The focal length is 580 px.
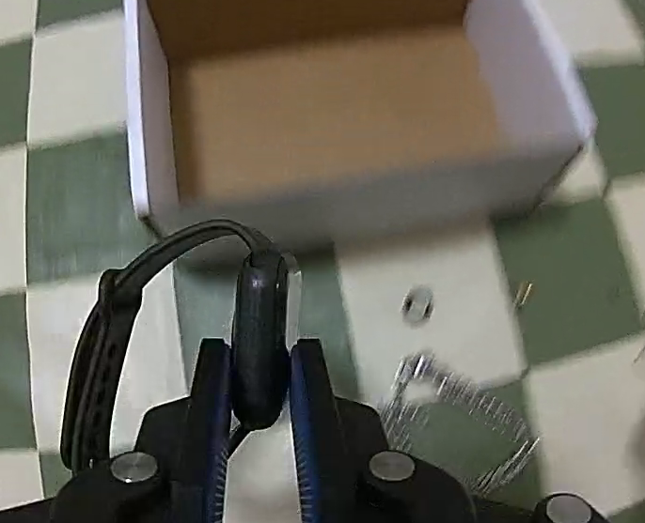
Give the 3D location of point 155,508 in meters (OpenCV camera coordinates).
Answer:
(-0.023, 0.036, 0.076)

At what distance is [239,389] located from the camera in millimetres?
116

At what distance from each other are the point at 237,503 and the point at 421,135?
0.645ft

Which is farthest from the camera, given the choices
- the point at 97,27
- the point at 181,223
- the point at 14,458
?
the point at 97,27

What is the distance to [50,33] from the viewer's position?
30.0 centimetres

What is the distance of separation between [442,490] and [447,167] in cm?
14.9

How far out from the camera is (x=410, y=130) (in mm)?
287

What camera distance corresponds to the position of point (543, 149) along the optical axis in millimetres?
212

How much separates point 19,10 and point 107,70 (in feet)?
0.296

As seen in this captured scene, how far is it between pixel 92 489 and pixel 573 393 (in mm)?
237

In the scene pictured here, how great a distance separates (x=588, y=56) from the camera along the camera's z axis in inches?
12.12

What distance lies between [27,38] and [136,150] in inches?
6.87

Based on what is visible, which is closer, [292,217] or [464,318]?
[292,217]

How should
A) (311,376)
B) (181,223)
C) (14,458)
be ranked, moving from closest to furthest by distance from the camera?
(311,376) → (181,223) → (14,458)

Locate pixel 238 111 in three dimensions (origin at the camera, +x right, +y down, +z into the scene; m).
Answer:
(-0.043, -0.077, 0.286)

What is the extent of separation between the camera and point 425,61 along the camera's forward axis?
29.9 cm

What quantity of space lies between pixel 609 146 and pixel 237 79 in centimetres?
21.0

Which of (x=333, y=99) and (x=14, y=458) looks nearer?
(x=14, y=458)

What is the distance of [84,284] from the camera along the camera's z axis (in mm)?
259

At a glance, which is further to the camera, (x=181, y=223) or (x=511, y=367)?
(x=511, y=367)

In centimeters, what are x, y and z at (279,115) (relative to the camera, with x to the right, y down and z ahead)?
(-2.1, -7.4, 28.6)

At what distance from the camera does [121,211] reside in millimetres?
271

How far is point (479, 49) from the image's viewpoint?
294 mm
